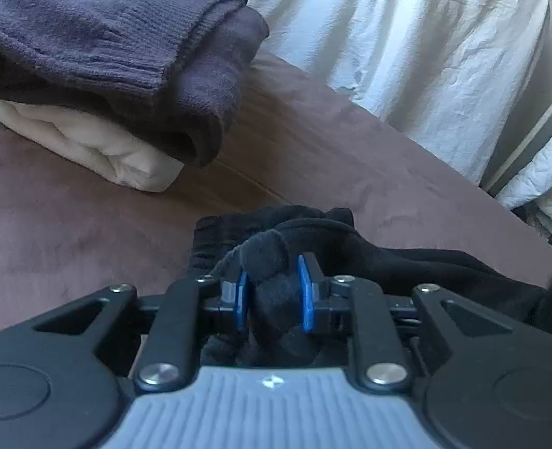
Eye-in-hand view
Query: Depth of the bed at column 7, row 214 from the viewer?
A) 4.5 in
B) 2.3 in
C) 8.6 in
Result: C
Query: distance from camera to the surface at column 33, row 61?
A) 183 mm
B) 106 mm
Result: A
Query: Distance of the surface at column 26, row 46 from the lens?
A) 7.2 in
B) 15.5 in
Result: A
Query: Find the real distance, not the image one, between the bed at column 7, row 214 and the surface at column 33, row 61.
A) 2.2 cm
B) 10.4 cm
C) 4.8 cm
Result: B
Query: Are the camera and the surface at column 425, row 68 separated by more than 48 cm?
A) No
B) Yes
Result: B
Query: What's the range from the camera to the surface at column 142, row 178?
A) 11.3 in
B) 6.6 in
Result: A
